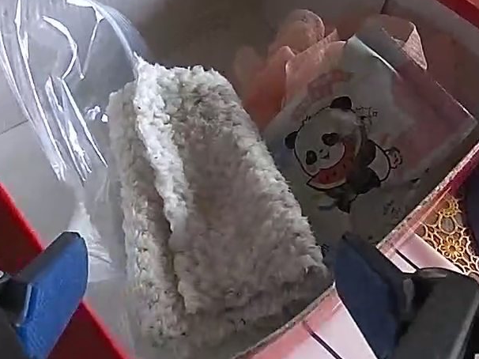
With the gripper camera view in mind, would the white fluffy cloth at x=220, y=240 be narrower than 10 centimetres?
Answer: yes
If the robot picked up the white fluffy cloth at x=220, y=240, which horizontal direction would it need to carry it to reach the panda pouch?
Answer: right
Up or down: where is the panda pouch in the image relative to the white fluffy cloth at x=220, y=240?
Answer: up
